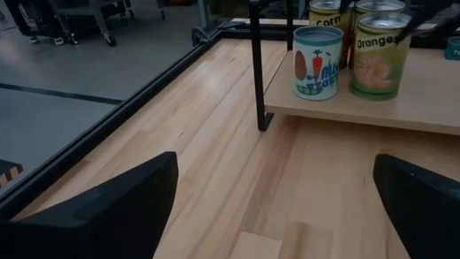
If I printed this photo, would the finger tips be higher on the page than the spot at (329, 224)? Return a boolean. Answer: true
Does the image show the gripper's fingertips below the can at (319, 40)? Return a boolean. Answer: true
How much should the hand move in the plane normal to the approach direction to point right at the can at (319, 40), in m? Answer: right by 0.069 and up by 0.026
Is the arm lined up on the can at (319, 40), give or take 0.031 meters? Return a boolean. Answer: false
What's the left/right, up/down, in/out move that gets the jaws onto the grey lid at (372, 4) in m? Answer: right by 0.144, up by 0.070 and forward by 0.318
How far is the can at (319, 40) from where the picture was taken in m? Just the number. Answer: 0.368
